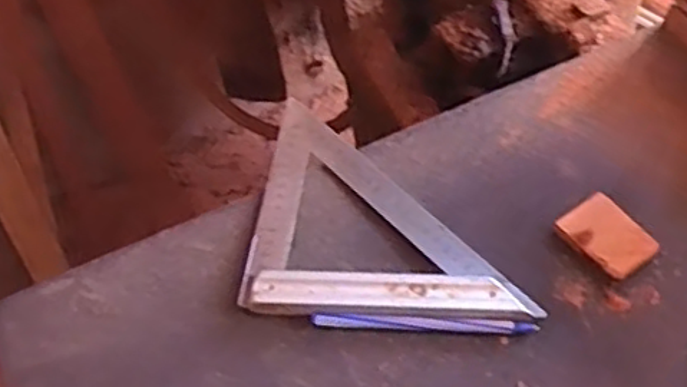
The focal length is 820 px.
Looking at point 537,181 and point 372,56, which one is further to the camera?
point 372,56

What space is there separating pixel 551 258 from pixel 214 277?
8.80 inches

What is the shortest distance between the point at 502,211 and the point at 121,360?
26.3cm

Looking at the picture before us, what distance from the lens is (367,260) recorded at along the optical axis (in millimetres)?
551

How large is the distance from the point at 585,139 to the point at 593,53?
0.096 m

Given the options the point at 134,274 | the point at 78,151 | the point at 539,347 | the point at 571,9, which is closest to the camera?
the point at 539,347

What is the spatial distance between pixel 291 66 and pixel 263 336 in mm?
1137

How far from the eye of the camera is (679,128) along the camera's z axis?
0.589 metres

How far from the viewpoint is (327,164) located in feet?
1.966

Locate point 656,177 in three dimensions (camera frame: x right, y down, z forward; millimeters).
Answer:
(222, -12, 567)

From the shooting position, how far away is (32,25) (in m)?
1.331

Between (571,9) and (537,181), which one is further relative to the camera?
(571,9)

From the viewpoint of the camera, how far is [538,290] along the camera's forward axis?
1.735ft

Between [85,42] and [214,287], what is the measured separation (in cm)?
97.1

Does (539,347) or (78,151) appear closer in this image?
(539,347)

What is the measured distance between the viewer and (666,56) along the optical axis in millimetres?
630

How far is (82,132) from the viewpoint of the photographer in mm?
1518

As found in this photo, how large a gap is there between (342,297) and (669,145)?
0.865ft

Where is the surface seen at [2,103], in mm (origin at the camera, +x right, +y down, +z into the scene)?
(-564, -153, 1401)

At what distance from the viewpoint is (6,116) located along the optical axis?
4.690ft

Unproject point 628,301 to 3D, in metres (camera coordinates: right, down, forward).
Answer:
(0.181, 0.068, 0.515)

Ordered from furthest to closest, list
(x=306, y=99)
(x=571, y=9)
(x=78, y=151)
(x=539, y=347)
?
(x=306, y=99), (x=78, y=151), (x=571, y=9), (x=539, y=347)

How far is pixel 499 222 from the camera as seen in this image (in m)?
0.560
